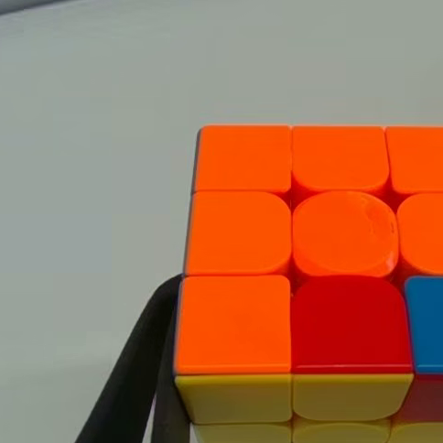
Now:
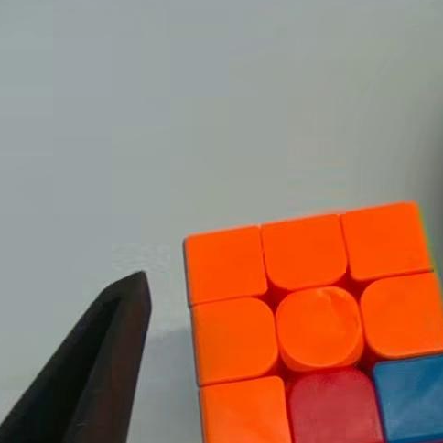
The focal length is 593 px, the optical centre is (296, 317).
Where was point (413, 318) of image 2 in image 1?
moved
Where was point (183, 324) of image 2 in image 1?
hidden
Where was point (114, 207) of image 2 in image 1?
hidden
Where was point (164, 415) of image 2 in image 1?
hidden
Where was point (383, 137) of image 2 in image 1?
out of view
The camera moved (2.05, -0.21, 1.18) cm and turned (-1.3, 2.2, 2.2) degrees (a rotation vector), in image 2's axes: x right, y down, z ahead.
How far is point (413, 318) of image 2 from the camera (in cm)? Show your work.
Same point in image 1: it moved, so can't triangulate
Depth by eye ≈ 13.5 cm
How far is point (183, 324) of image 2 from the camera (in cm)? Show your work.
Same point in image 1: hidden, so can't triangulate
Depth by eye ≈ 19.8 cm
